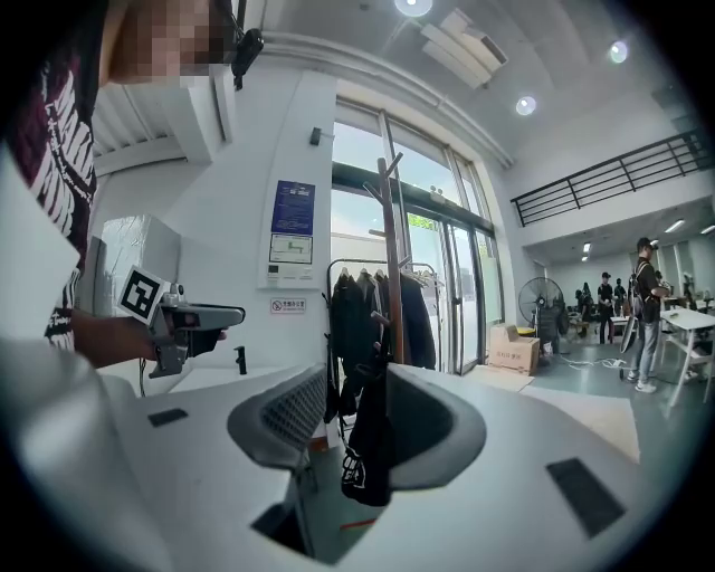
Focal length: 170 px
In camera coordinates, point (x=236, y=264) has a depth of 39.1 inches.
Point (x=275, y=291) lies at roughly 42.3 inches from the camera.
The picture puts point (x=282, y=163) at a depth of 45.1 inches.
The distance from point (x=508, y=249) to point (x=368, y=171) is 121.4 inches.
Of point (x=508, y=249) and point (x=316, y=201), the camera is closer to point (x=316, y=201).
From where the picture was taken, point (x=311, y=332) is about 44.3 inches away.
